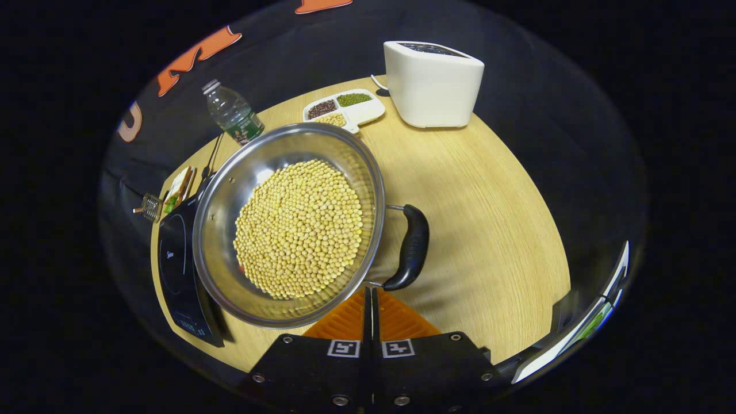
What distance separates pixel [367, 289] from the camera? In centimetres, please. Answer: Pixel [367, 289] sits about 12.9 centimetres away.
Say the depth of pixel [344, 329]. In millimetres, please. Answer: 82 millimetres from the camera.
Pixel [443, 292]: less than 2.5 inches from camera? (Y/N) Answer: N
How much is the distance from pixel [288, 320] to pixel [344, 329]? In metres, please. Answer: Approximately 0.080 metres.
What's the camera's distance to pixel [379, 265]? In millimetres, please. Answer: It's about 182 millimetres away.
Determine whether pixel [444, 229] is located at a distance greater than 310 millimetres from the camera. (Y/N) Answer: N
